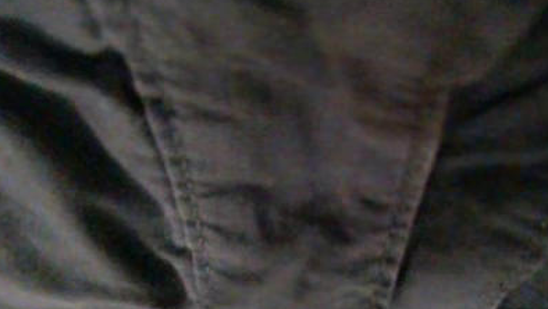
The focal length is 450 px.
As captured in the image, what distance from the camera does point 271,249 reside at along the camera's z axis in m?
0.084

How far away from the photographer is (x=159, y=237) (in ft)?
0.289

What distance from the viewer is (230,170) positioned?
7.6 cm

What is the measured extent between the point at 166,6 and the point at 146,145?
0.078 ft

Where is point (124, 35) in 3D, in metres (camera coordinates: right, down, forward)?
(-0.021, -0.017, 0.068)

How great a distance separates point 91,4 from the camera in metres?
0.067

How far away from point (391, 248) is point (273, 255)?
22mm

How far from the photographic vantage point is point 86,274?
0.096 m

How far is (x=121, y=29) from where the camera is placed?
0.068 meters

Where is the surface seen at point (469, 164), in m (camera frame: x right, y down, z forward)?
(0.032, 0.002, 0.070)

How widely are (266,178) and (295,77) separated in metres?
0.018

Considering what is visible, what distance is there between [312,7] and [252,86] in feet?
0.049

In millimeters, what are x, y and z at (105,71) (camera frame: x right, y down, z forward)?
(-25, -12, 73)

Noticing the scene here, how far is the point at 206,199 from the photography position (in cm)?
8.0

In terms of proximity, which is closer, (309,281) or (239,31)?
(239,31)

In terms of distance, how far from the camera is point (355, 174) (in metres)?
0.073

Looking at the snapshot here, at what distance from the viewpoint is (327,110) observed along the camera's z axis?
6.8cm

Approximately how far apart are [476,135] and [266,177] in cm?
3.4

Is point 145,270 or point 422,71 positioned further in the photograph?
point 145,270

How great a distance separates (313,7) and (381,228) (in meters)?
0.039

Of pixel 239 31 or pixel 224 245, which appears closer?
pixel 239 31
